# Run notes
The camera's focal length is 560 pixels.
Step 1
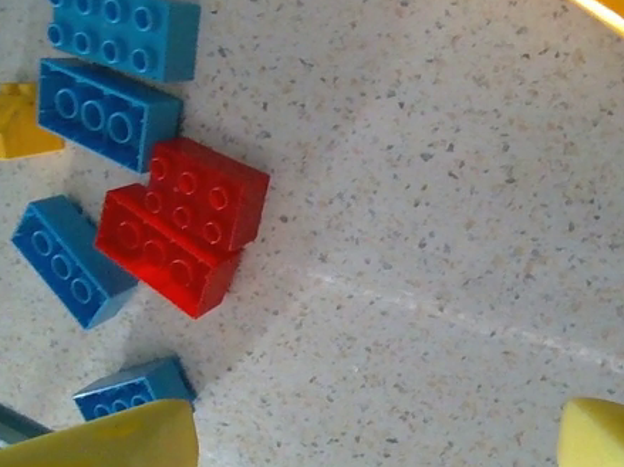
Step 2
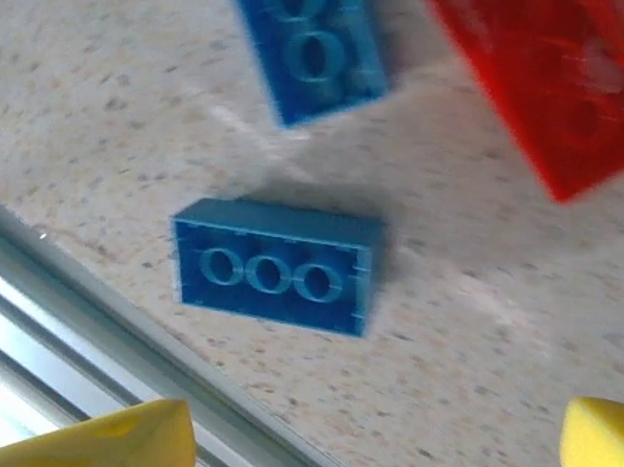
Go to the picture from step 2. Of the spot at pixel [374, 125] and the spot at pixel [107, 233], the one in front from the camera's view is the spot at pixel [374, 125].
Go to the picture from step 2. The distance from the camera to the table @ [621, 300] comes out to sixteen centimetres.
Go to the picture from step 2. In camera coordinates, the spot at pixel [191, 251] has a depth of eighteen centimetres.
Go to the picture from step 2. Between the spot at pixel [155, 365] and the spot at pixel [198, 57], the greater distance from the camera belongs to the spot at pixel [155, 365].
